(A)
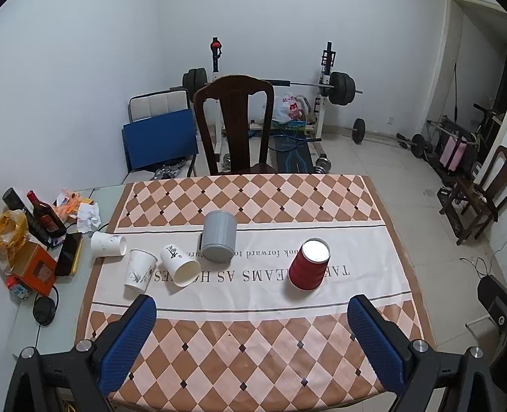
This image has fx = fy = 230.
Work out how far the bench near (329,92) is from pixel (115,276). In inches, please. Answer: 75.9
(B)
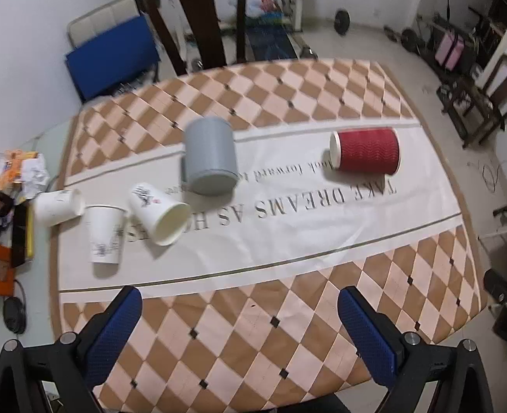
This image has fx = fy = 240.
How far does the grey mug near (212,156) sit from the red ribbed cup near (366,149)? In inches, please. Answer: 8.5
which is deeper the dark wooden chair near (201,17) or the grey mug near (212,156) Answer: dark wooden chair
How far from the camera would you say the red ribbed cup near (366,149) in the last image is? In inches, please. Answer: 12.1
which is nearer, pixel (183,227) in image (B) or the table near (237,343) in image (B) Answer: table near (237,343) in image (B)
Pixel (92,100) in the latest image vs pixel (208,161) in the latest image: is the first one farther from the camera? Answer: Yes
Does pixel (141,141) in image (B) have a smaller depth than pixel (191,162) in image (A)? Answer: Yes
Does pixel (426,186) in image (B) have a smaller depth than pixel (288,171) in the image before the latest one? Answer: Yes
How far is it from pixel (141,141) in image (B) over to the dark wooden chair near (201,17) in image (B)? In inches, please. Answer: 25.2
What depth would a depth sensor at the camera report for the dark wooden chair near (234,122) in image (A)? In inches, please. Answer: 41.5
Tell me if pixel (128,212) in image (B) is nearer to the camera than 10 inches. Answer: No
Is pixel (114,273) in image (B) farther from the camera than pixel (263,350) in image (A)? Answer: No
